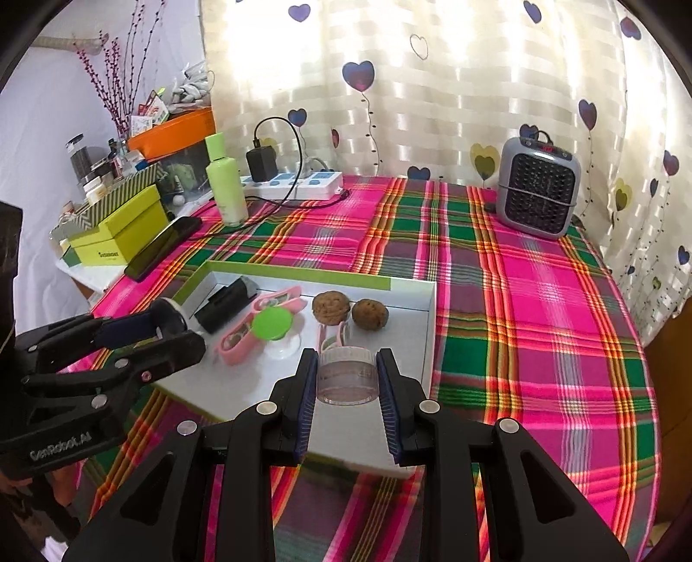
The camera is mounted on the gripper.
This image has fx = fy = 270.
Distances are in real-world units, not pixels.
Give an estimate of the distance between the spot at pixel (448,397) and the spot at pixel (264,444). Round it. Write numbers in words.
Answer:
fifteen centimetres
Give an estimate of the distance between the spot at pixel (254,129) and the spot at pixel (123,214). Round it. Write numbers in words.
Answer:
thirty-six centimetres
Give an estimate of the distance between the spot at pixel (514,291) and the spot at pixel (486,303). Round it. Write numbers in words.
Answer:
four centimetres
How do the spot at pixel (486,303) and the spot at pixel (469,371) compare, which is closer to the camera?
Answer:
the spot at pixel (469,371)
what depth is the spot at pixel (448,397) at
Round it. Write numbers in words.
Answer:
seventeen centimetres
